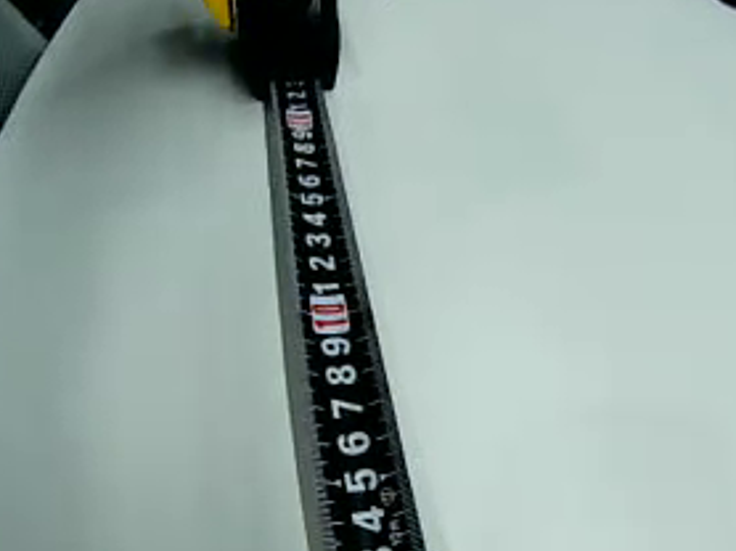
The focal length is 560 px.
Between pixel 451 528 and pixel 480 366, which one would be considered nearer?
pixel 451 528

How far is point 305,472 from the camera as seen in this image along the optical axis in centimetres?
13.8

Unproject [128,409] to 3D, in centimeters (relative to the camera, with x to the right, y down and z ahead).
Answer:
(-7.2, 3.8, 15.4)

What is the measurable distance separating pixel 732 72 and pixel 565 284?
229 millimetres

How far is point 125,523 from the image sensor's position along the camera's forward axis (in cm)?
13.3

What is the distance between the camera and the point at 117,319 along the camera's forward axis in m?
0.175

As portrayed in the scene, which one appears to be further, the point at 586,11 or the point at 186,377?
the point at 586,11

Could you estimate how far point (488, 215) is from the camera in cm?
19.7

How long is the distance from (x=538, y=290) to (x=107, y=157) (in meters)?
0.188

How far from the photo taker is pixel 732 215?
20.1cm

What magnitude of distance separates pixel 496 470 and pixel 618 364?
0.175 feet

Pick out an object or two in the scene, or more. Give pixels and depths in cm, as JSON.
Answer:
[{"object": "dark tape-measure blade", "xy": [348, 449], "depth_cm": 13.6}]

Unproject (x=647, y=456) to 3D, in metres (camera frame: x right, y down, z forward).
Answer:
(0.081, 0.051, 0.141)

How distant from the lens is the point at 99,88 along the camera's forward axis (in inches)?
10.56

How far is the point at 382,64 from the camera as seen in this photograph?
26.1 centimetres

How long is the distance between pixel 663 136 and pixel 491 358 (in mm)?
152

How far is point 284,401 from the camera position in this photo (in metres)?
0.155

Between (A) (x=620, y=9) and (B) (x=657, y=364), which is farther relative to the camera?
(A) (x=620, y=9)
